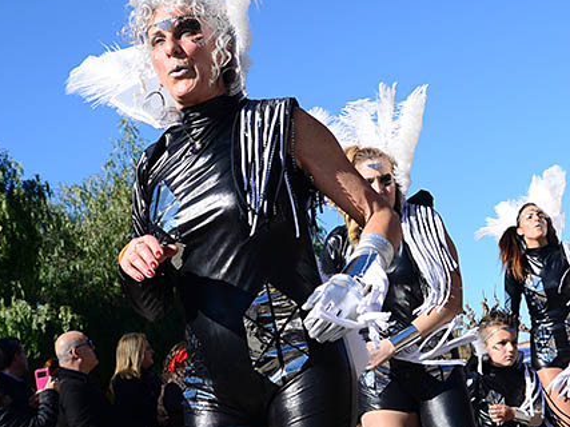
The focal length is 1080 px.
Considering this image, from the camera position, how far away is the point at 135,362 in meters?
8.23

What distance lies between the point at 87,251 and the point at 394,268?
25737mm

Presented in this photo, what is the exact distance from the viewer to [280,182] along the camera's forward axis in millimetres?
2911

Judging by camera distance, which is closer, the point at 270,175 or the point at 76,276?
the point at 270,175

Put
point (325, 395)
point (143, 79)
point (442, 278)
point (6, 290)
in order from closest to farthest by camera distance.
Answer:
point (325, 395) < point (143, 79) < point (442, 278) < point (6, 290)

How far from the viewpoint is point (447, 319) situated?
4.36 meters

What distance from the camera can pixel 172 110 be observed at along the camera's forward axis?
10.8 ft

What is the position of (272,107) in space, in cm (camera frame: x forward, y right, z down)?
(300, -3, -29)

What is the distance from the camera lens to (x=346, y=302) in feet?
8.95

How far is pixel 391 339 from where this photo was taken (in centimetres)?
441

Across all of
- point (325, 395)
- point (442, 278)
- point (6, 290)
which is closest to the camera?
point (325, 395)

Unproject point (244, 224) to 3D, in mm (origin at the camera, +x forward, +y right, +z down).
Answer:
(2877, -106, 31)

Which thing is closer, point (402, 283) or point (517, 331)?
point (402, 283)

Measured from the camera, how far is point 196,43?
3118mm

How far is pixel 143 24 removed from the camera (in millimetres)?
3265

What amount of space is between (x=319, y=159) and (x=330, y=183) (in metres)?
0.07

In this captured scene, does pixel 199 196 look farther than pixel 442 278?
No

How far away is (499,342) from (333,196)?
3563mm

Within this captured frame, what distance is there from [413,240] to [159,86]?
173cm

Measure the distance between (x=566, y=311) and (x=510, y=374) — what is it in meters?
1.00

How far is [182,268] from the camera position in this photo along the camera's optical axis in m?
2.93

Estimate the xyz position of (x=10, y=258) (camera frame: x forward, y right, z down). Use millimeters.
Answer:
(25999, -6570, 1078)

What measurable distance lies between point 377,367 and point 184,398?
1588mm
